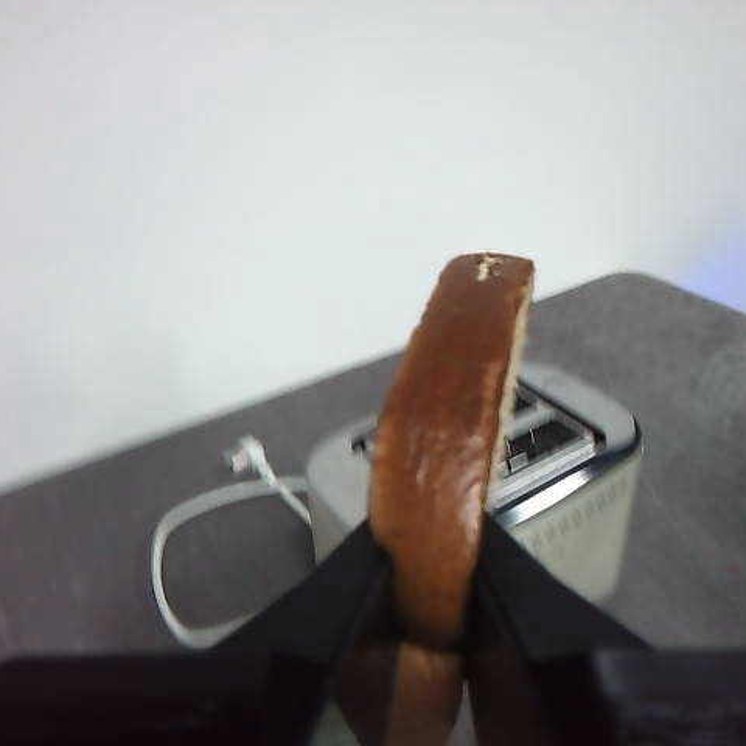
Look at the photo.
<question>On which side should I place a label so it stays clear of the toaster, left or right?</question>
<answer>Left.</answer>
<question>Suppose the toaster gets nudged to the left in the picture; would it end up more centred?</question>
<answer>Yes.</answer>
